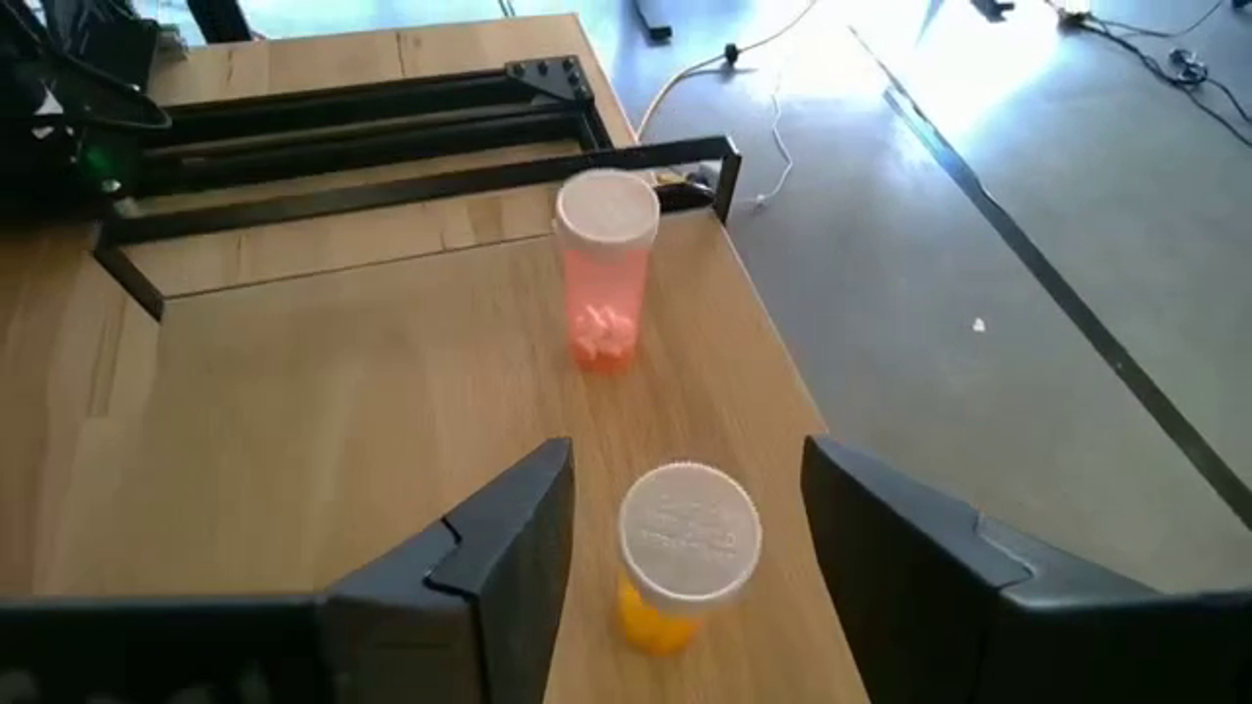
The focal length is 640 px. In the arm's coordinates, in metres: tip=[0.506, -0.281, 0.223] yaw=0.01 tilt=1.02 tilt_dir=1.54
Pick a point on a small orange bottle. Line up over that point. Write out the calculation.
Small orange bottle: pixel (670, 573)
Going straight down, the gripper lands at: (692, 487)
Gap right in the image ≈ -0.004 m
Gap up in the image ≈ -0.016 m
Image right, in the arm's axes = (cos(yaw), sin(yaw)) = (cos(0.01), sin(0.01)) = (1.000, 0.010)
Image up, in the arm's axes = (-sin(yaw), cos(yaw)) = (-0.010, 1.000)
Move = gap right × image right + gap up × image up = -0.004 × (1.000, 0.010) + (-0.016) × (-0.010, 1.000) = (-0.004, -0.016) m
Target = tip + move = (0.506, -0.281) + (-0.004, -0.016) = (0.502, -0.297) m
Length of the move = √((-0.004)² + (-0.016)²) = 0.016 m
Lined up to begin with (within 0.02 m)? 0.016 < 0.02, so yes
